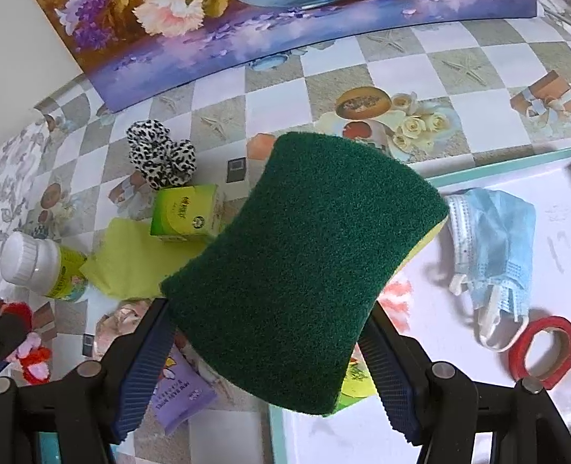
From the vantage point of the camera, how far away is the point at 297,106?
309mm

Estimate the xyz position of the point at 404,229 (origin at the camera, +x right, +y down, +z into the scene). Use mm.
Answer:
(38, 0, 101)

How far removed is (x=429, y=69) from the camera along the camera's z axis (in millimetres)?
278

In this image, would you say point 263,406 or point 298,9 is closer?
point 263,406

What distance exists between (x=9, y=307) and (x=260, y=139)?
0.256m

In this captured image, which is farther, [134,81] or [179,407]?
[134,81]

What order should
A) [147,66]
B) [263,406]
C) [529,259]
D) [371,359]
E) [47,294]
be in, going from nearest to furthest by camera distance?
1. [371,359]
2. [529,259]
3. [263,406]
4. [47,294]
5. [147,66]

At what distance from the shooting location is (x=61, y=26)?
28.1cm

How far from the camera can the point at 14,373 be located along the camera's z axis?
316 millimetres

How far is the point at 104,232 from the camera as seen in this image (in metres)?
0.336

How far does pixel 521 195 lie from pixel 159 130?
343 millimetres

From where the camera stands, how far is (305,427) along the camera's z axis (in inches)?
8.50

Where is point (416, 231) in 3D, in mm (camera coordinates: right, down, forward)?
(42, 0, 101)

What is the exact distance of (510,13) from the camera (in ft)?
0.861

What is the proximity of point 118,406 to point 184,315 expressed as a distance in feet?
0.157

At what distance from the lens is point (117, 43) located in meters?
0.314

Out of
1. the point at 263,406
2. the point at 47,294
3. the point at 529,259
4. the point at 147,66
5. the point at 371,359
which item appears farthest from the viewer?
the point at 147,66

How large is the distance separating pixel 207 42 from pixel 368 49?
0.183 m

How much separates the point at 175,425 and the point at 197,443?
0.027 metres

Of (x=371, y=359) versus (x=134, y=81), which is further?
(x=134, y=81)

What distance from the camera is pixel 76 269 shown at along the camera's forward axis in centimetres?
28.5

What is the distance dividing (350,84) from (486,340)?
259 mm

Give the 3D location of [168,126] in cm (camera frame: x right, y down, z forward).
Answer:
(-13.6, -12.4, 35.6)
